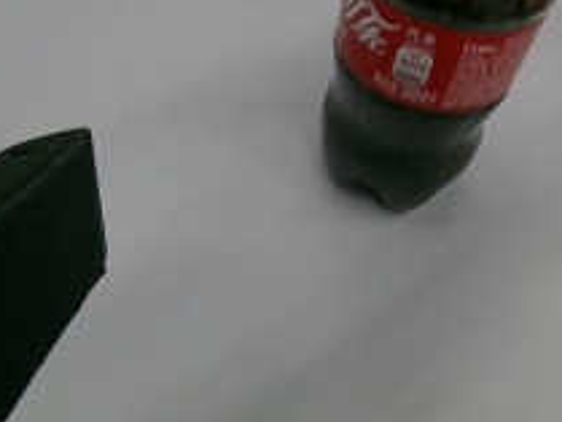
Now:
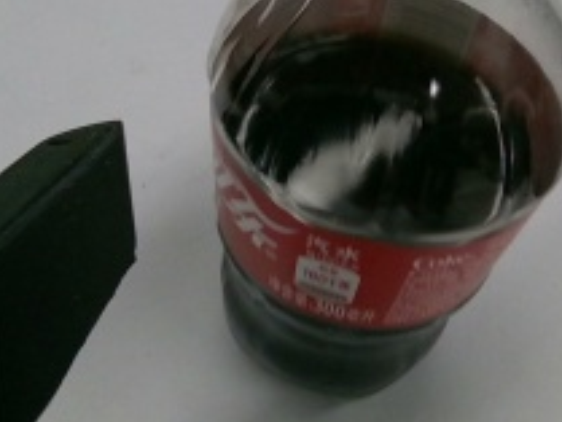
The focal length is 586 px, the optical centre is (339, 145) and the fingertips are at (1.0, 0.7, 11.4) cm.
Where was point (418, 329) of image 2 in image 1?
[460, 121]
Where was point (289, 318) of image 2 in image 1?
[381, 109]
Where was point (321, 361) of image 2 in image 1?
[395, 155]
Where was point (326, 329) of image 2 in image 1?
[405, 113]
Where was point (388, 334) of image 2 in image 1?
[442, 120]
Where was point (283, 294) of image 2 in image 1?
[382, 85]
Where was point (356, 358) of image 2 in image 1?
[420, 148]
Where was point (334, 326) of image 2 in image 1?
[410, 110]
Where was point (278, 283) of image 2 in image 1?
[380, 77]
